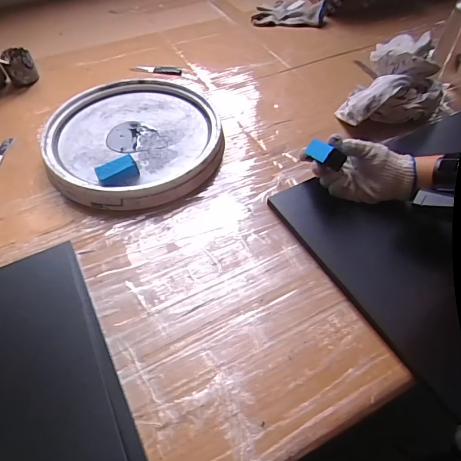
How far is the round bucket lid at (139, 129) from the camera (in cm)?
65.7
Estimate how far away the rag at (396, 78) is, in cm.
69.9
